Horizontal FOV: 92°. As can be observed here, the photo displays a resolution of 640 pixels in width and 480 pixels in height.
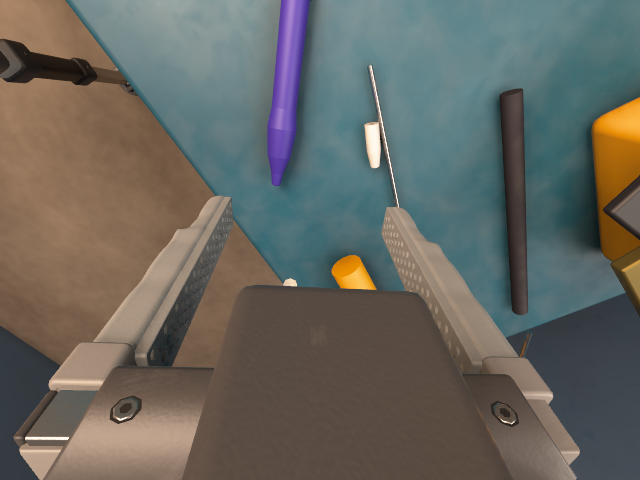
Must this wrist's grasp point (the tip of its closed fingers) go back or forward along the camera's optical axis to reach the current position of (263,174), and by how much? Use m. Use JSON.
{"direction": "forward", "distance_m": 0.209}

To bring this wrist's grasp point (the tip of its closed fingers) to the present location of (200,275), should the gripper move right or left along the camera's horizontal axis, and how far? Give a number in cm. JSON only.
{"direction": "left", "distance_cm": 3.7}

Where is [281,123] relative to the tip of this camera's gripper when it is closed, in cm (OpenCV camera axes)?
(-3.4, -10.7, 15.2)

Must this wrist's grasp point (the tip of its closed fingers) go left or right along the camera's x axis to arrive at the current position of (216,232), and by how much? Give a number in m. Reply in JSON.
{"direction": "left", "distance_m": 0.039}

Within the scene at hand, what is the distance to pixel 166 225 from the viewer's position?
1.22 metres

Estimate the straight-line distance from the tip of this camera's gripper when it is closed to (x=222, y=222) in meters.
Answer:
0.05

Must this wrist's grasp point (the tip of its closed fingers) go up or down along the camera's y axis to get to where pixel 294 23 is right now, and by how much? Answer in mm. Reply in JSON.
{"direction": "up", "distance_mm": 183}

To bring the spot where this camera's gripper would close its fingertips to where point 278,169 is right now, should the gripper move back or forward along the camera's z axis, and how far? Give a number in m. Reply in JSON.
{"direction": "forward", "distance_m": 0.181}

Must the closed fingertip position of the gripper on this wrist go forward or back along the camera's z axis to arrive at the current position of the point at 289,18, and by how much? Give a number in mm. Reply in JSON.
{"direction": "forward", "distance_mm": 113}

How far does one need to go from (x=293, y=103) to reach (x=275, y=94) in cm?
2.0

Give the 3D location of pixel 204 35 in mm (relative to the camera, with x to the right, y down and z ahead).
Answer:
(-113, -200, 305)

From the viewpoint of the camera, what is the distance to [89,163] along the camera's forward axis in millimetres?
1091

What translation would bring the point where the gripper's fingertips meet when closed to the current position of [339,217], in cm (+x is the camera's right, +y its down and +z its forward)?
(3.1, -1.7, 24.3)

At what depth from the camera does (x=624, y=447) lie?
0.93 metres

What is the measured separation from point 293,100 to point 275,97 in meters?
0.02

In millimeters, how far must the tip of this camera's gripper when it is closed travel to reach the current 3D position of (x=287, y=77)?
199

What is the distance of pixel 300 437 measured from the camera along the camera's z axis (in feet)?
0.10

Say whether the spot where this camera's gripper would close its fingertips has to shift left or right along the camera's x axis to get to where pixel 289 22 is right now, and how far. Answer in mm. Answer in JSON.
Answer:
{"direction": "left", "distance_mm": 22}

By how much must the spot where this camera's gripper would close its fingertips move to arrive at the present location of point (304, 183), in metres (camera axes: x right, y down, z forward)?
(-0.014, -0.057, 0.217)

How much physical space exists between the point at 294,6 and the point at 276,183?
16.7 cm
